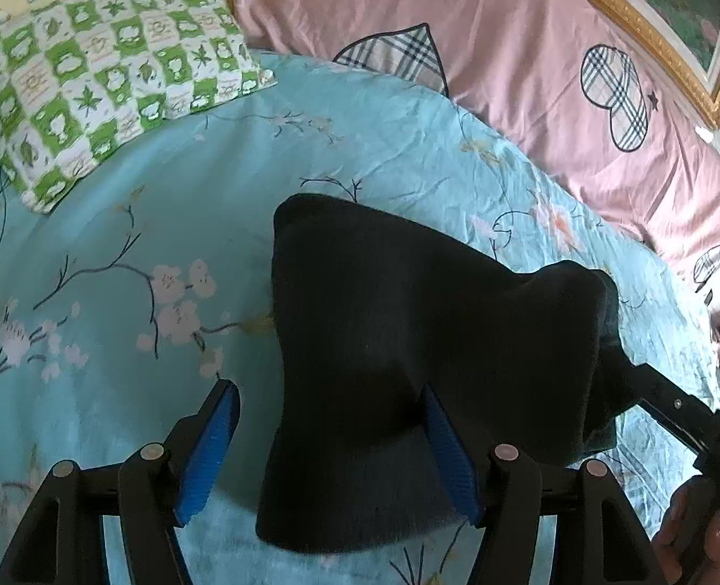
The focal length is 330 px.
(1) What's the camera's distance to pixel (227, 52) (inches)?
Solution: 11.7
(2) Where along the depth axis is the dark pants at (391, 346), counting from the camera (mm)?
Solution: 127
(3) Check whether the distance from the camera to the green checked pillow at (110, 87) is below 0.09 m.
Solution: No
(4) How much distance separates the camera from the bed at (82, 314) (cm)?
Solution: 14.0
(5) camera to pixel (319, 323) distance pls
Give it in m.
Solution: 0.125
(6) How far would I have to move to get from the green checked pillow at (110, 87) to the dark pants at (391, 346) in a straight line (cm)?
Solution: 32.1
